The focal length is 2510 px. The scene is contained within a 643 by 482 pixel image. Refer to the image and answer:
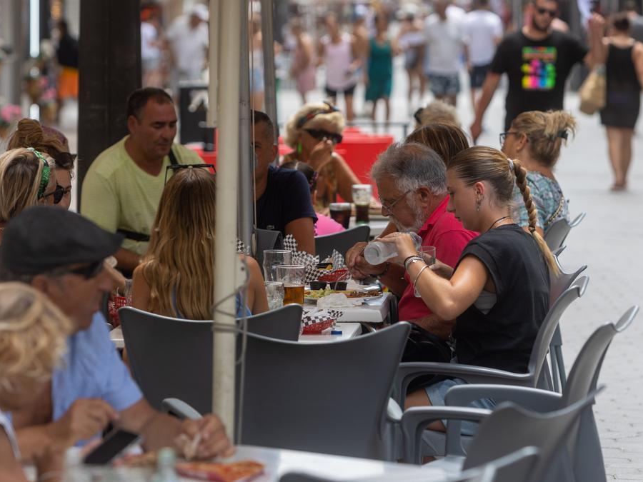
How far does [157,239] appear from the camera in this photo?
28.6 feet

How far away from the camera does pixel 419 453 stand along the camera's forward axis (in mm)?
7945

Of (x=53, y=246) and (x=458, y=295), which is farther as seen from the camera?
(x=458, y=295)

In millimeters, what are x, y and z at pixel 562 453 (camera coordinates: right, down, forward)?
(686, 604, 7155)

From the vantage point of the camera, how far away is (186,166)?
939 centimetres

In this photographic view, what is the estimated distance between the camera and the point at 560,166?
3462 centimetres

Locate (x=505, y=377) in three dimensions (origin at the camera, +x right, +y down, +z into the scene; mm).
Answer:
(649, 481, 8866)

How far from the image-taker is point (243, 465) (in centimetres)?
560

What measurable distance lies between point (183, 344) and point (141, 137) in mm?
5582

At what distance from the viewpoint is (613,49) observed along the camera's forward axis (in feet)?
95.3

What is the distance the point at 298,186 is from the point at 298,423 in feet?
18.4

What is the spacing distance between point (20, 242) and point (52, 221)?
91 mm

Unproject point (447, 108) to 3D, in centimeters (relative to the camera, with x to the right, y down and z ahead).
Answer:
(84, -89, 1676)

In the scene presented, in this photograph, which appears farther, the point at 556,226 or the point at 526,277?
the point at 556,226

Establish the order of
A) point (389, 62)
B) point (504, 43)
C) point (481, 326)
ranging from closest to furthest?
point (481, 326) < point (504, 43) < point (389, 62)

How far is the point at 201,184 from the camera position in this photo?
28.2 feet

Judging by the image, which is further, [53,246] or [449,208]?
[449,208]

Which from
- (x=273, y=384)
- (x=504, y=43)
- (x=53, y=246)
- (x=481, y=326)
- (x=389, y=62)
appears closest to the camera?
(x=53, y=246)

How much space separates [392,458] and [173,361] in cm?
78

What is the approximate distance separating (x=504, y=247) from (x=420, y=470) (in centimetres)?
311

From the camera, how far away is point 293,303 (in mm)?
9914

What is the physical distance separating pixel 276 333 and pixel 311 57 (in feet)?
124

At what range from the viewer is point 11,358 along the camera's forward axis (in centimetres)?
495
